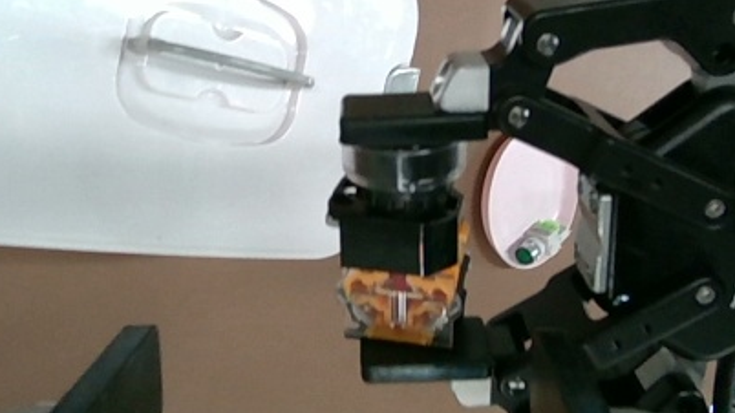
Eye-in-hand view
gripper-frame offset to the box @ (72, 81): 16.0 cm to the left; 5.7 cm up; 22.0 cm forward
hand-cam up/down offset from the gripper axis to the switch @ (401, 275): 0.8 cm up
side shift to align with the switch @ (401, 275): 1.4 cm to the right
